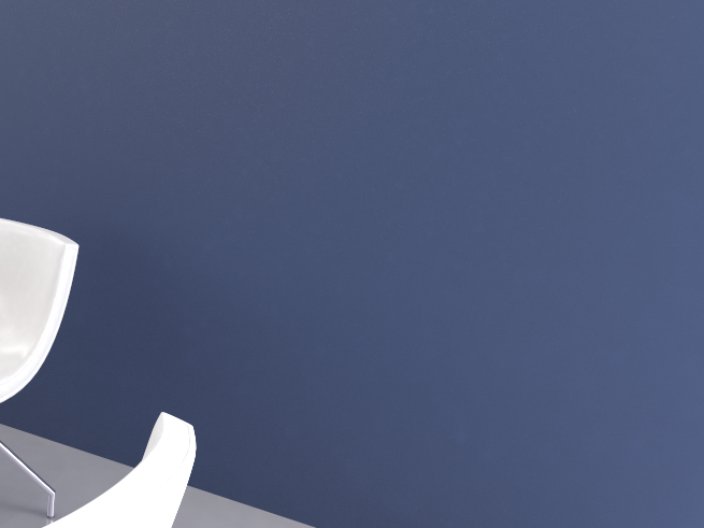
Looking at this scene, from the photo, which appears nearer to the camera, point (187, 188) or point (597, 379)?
point (597, 379)

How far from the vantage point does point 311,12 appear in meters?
2.55

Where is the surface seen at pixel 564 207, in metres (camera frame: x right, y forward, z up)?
(0.52, 2.40, 0.14)

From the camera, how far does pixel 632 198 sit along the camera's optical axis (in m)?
2.34

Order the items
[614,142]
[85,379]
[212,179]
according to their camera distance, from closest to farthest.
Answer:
[614,142]
[212,179]
[85,379]

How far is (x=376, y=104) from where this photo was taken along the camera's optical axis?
2524 mm

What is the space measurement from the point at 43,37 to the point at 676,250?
6.24ft

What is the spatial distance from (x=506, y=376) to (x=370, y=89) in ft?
2.73

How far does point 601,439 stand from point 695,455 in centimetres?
22

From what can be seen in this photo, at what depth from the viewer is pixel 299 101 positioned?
8.53 feet

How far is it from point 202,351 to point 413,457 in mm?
703

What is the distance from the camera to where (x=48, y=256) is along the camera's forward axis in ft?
8.09

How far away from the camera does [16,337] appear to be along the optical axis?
96.5 inches

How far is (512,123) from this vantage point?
7.91 feet

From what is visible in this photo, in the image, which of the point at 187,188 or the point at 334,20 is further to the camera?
the point at 187,188

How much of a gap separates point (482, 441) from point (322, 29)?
118 cm

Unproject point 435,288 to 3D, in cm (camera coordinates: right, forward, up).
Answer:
(22, 255, -7)

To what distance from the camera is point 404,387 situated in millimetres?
2624

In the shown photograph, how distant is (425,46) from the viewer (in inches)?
96.7

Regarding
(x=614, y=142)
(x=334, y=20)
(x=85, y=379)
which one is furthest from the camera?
(x=85, y=379)

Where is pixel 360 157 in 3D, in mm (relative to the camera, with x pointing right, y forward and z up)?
(22, 2562, 284)

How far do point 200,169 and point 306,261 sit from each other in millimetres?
415
